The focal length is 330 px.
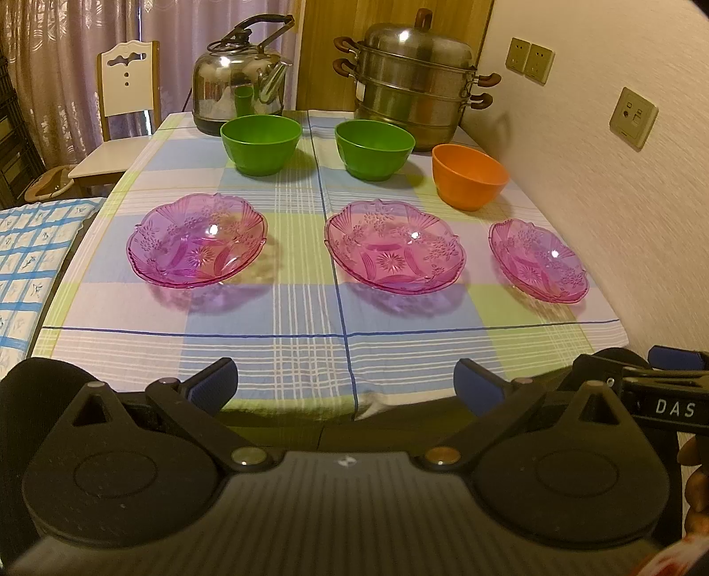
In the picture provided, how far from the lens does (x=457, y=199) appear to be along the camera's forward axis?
0.528 m

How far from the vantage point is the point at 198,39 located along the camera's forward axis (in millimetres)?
1176

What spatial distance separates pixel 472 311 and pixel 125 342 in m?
0.442

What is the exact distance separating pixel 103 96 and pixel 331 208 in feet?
5.450

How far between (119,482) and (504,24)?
101.9 centimetres

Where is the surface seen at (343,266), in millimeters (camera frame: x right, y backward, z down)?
(-7, -413, -17)

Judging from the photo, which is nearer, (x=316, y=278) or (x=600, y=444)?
(x=600, y=444)

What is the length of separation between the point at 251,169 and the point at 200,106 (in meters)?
0.277

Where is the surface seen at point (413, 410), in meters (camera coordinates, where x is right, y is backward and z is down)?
(0.070, -0.336, 0.142)

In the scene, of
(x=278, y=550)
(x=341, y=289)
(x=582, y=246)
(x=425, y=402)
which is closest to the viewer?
(x=278, y=550)

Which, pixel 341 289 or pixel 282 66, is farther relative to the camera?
pixel 282 66

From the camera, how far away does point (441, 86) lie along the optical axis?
1.913ft

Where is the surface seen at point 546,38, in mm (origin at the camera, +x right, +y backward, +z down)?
(435, -482, -535)

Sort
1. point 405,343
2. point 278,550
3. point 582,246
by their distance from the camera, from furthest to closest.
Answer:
point 582,246 > point 405,343 > point 278,550

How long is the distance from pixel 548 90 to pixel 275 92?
0.594 metres

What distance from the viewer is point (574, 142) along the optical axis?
19.32 inches

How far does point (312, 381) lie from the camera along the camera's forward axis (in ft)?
1.106

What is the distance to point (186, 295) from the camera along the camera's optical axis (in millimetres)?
382

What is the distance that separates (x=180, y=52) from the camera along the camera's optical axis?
1198 millimetres

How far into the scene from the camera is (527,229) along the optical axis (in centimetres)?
49.3

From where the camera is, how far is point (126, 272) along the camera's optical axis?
1.278 ft

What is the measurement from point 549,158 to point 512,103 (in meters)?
0.206

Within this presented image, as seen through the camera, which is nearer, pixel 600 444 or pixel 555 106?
pixel 600 444
